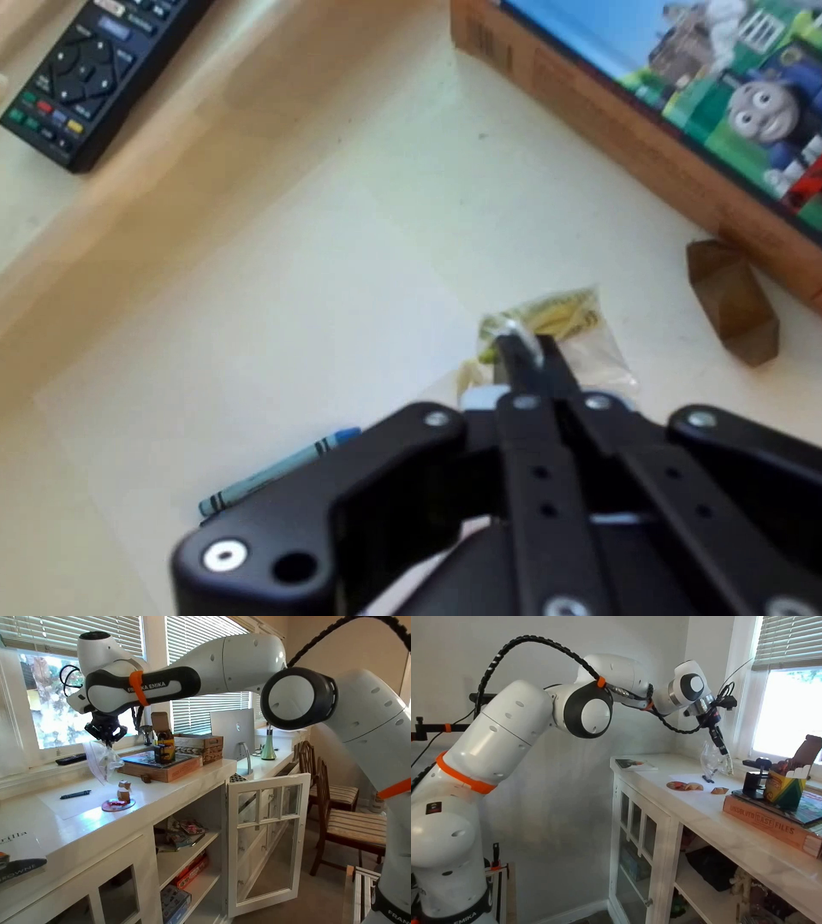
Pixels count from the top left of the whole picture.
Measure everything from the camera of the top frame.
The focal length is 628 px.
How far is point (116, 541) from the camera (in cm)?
33.2
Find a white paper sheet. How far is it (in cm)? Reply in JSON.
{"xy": [232, 341], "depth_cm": 34.4}
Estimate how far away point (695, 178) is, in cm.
28.3
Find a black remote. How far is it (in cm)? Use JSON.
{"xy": [86, 81], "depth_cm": 28.1}
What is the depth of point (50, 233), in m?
0.294
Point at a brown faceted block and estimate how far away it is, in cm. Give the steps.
Location: (734, 302)
Opposite edges: (702, 241), (765, 362)
Span in pixels = √((765 − 702)² + (362 − 241)²) = 136 px
Real span ≈ 6.3 cm
Depth = focal length × real span / span in pixels = 628 × 6.3 / 136 = 29.1 cm
